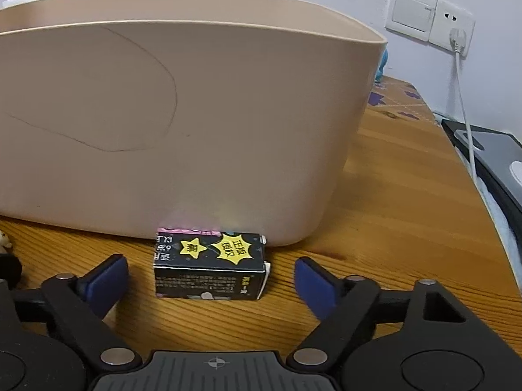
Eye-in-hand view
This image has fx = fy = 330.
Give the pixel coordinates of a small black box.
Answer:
(209, 266)
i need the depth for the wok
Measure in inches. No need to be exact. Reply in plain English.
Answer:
I don't see the wok anywhere in the frame.
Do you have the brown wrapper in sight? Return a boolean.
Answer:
False
